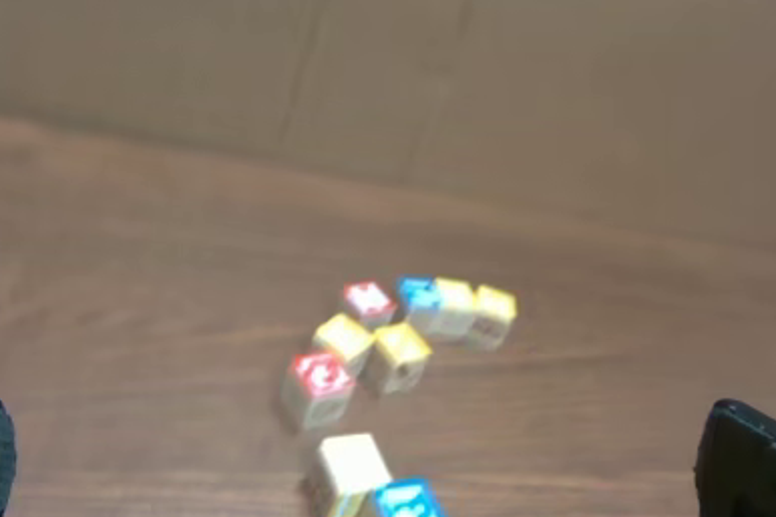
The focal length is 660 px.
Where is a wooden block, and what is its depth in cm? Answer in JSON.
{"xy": [350, 471], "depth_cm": 32.4}
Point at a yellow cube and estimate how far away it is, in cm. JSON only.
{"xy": [340, 338], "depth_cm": 40.8}
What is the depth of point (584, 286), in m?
0.63
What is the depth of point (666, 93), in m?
0.74
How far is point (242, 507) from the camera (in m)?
0.32
